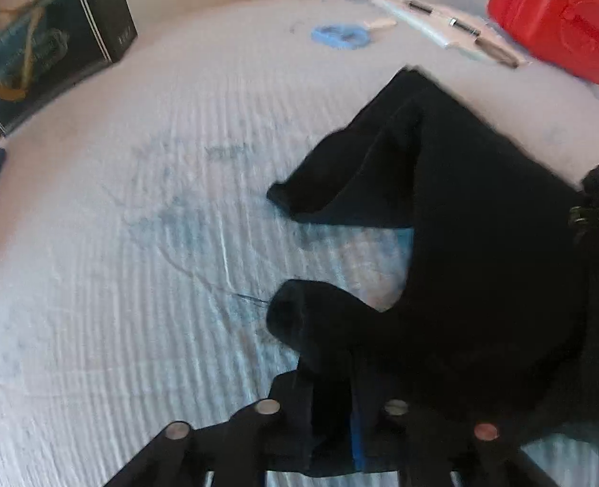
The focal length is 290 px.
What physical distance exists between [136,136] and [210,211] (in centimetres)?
11.7

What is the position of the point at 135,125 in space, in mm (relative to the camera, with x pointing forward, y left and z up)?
(216, 147, 107)

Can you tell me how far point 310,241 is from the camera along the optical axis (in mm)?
162

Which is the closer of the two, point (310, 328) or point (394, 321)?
point (310, 328)

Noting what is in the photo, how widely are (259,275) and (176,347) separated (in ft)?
0.197

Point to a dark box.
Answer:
[48,64]

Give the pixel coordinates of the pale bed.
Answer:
(106, 259)

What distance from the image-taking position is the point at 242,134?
201mm

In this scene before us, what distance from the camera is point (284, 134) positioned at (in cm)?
19.9

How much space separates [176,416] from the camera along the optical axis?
0.403 feet

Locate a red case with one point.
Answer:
(563, 16)

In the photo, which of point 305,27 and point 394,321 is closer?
point 394,321

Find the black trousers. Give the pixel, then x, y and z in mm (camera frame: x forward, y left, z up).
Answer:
(487,250), at (141, -105, -2)

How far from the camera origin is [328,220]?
0.531 ft

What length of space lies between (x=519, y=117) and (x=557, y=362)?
24.5 centimetres

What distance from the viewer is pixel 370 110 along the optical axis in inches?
7.63

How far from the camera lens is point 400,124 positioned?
0.167 metres

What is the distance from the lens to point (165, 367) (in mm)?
134

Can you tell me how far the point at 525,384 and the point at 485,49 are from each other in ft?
1.365

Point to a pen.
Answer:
(467, 27)

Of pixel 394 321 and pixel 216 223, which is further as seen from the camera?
pixel 216 223

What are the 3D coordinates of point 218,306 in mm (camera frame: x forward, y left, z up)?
(148, 43, -32)
